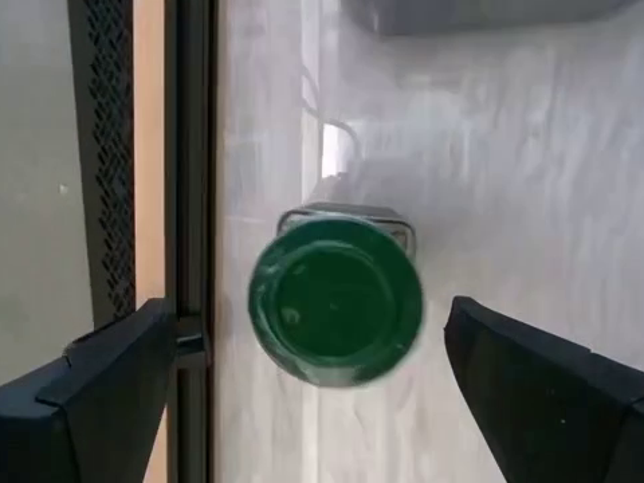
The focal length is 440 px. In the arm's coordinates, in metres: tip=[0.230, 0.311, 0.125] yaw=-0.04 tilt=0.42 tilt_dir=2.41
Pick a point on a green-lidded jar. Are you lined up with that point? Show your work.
Green-lidded jar: pixel (336, 302)
Spot straight below the gripper: (317, 315)
Gap right in the image ≈ 0.005 m
Gap up in the image ≈ 0.004 m
Image right, in the arm's axes = (cos(yaw), sin(yaw)) = (cos(-0.04), sin(-0.04)) = (0.999, -0.040)
Image up, in the arm's axes = (-sin(yaw), cos(yaw)) = (0.040, 0.999)
Move = gap right × image right + gap up × image up = 0.005 × (0.999, -0.040) + 0.004 × (0.040, 0.999) = (0.005, 0.004) m
Goal = tip + move = (0.230, 0.311) + (0.005, 0.004) = (0.235, 0.315) m
Length of the move = √(0.005² + 0.004²) = 0.006 m
Lined up (within 0.02 m)? 0.006 < 0.02, so yes
